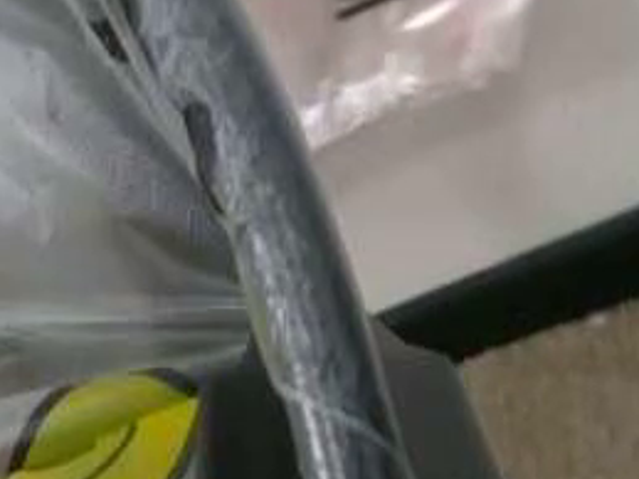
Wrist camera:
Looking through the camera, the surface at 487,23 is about 33.0 cm away.
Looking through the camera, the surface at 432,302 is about 51.7 cm away.
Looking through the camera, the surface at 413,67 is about 35.7 cm away.
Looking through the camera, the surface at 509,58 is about 33.2 cm away.
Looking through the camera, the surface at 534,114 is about 44.2 cm away.
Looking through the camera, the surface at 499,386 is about 52.0 cm away.
